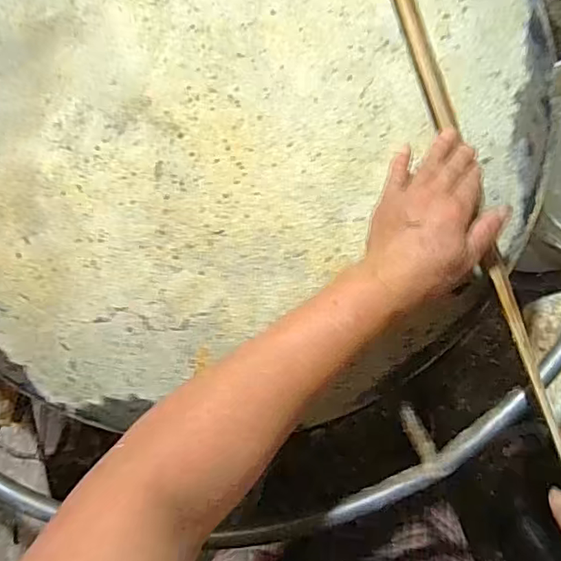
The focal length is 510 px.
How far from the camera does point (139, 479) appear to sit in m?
0.277

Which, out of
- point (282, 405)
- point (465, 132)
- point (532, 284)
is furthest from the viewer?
point (532, 284)

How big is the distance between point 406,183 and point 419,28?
6.59 inches

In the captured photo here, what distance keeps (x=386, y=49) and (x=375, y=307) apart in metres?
0.268

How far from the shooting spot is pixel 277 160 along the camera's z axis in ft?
1.546

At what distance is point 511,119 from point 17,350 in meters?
0.502

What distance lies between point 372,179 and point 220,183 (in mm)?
141

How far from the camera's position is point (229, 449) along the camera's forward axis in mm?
305

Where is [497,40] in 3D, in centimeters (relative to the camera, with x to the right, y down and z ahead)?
(20.8, -22.9, 46.0)

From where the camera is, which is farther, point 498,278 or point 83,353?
point 83,353

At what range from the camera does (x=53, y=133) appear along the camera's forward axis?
500mm

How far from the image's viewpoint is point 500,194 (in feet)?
1.473

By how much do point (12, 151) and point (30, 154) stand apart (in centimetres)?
1.9

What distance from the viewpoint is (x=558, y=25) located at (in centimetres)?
82.5

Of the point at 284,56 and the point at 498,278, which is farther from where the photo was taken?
the point at 284,56

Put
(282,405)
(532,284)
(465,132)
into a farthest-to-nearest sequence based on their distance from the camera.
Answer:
(532,284), (465,132), (282,405)

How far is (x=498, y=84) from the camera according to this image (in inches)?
18.03

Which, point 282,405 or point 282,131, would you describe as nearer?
point 282,405

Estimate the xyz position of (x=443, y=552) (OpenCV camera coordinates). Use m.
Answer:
(0.207, 0.337, 0.628)

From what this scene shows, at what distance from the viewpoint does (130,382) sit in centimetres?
47.2

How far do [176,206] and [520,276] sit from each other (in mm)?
708

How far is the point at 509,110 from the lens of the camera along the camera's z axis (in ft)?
1.491

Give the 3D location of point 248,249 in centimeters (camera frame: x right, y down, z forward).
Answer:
(-2.6, -3.0, 46.6)
